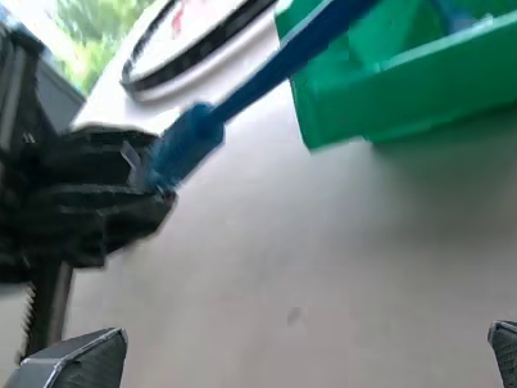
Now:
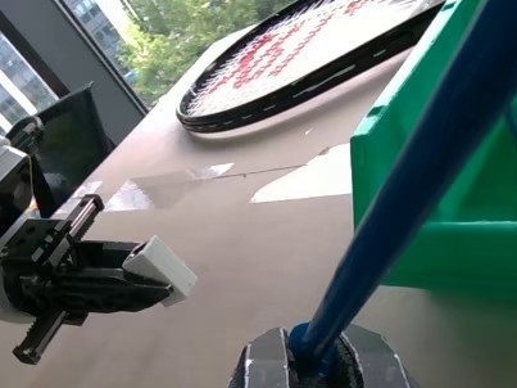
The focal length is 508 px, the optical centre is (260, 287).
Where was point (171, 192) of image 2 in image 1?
hidden
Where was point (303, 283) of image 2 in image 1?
[263, 183]
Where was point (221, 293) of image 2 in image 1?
[191, 216]
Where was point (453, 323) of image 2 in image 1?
[400, 168]
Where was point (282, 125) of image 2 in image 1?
[221, 64]
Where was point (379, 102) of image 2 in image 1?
out of view
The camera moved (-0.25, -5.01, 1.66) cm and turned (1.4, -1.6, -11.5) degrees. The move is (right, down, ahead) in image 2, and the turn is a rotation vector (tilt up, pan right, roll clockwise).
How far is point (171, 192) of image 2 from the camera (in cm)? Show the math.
In image 1: hidden, so can't triangulate
Depth ≈ 49.5 cm
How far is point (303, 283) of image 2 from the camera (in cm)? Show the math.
In image 1: (263, 183)
Lens distortion: small
With the camera's turn undone = (263, 183) rotated by (-1.4, 1.6, 11.5) degrees = (296, 200)
Parallax in y = 200 - 283 = -83 px
Pixels from centre = 200 - 287 = -87 px
Depth = (focal length · move down - pixels from centre · move ahead) / parallax = (508 · (-5.01) - (-87) · 1.66) / (-83) = (-2545.08 - (-144.42)) / (-83) = -2400.66 / (-83) = 28.9 cm
